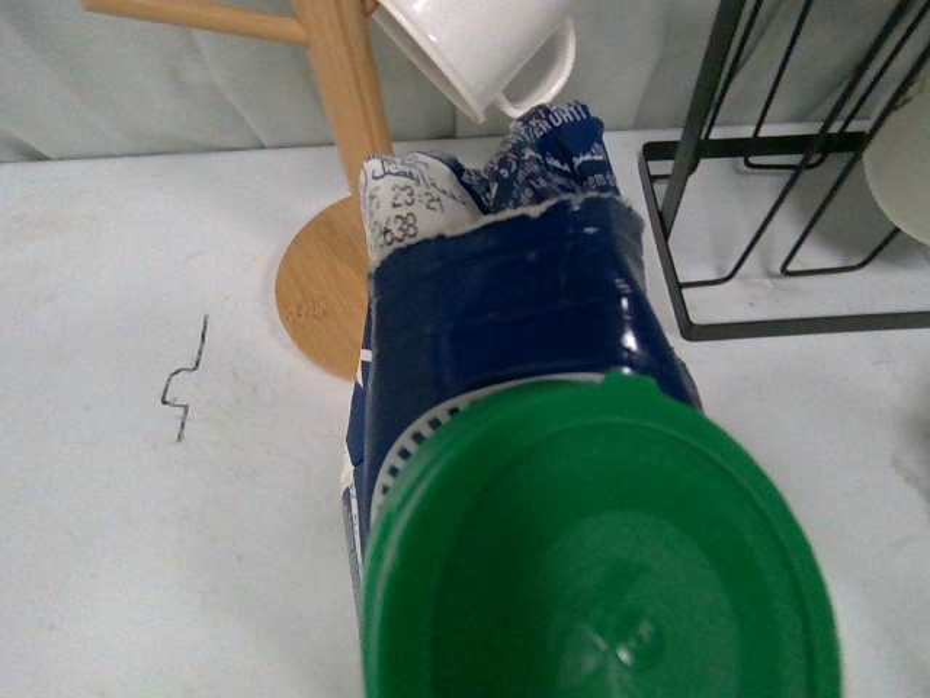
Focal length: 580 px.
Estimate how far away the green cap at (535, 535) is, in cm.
6.3
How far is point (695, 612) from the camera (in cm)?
6.2
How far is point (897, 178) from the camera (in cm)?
21.9
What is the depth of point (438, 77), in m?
0.214
